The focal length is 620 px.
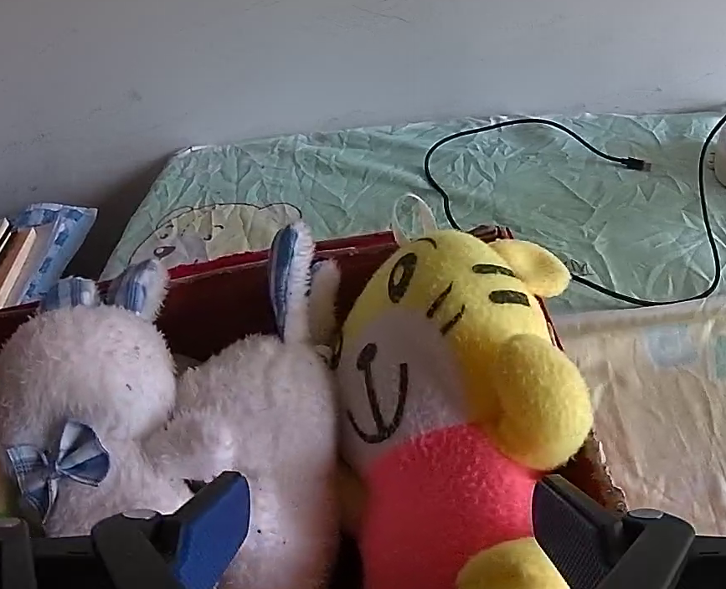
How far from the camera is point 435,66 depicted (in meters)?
0.615

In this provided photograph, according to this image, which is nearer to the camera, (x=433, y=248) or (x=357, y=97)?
(x=433, y=248)

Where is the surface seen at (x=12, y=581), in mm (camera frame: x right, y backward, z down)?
(-47, -66, 37)

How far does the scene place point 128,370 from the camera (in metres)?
0.199

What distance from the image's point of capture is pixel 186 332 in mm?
306

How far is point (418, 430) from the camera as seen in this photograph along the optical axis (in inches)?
8.31

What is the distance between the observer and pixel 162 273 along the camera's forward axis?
274mm

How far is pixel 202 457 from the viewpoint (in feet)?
0.637

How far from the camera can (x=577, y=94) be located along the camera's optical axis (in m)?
0.624

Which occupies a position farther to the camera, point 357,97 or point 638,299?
point 357,97

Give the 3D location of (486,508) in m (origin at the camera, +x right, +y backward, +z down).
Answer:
(0.039, -0.188, 0.068)

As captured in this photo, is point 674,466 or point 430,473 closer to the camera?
point 430,473

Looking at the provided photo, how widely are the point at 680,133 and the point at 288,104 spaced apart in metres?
0.421

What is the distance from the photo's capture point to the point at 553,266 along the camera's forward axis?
239 mm

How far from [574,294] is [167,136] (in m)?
0.484

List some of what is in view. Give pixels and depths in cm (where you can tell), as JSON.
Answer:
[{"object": "black cable", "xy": [635, 163]}, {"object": "blue checked bow", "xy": [83, 456], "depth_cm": 18.5}, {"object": "pink shirt", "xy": [442, 513], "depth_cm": 19.4}]

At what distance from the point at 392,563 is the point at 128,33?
60.0 cm

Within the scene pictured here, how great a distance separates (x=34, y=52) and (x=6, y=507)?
57.0cm
